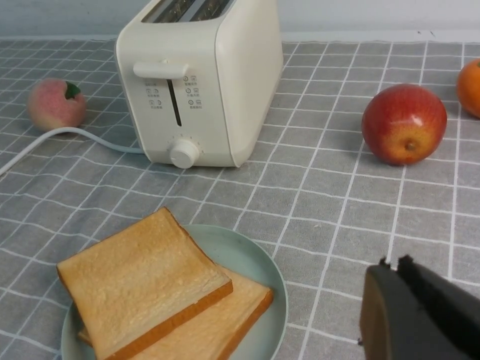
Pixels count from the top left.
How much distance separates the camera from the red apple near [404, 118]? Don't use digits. forty-four centimetres
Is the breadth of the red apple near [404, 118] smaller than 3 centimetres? no
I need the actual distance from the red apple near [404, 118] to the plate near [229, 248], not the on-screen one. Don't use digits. twenty-one centimetres
